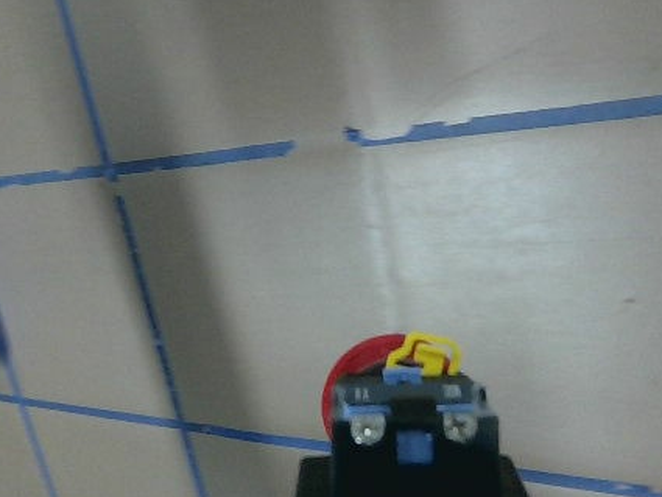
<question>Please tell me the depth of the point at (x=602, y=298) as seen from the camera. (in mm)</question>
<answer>Around 408 mm.</answer>
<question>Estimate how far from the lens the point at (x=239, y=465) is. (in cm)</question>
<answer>It's 63.6 cm away.</answer>
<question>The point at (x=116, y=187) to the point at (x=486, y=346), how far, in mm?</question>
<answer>Somewhere around 322 mm.</answer>
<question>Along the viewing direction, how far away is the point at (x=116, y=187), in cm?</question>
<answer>Looks like 58.8 cm.</answer>
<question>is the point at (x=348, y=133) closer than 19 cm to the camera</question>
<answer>no</answer>
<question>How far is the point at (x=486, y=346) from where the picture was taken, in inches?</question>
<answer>The point at (x=486, y=346) sits about 18.1 in away.</answer>
